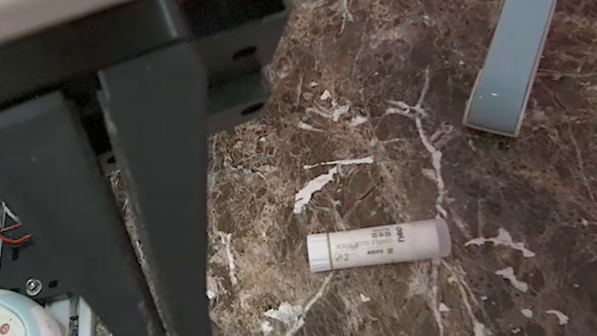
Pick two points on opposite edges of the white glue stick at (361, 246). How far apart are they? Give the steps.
Actual span ≈ 9.8 cm
Edge pixels: (307, 253), (450, 237)
Span in pixels = √((450 - 307)² + (253 - 237)²) = 144 px
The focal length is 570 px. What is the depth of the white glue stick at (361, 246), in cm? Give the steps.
Depth = focal length × actual span / span in pixels = 570 × 9.8 / 144 = 38.8 cm
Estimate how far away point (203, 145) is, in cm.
11.0
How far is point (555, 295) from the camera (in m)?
0.379
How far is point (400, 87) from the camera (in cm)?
49.0
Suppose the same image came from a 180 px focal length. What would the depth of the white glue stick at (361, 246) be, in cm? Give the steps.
Depth = focal length × actual span / span in pixels = 180 × 9.8 / 144 = 12.3 cm
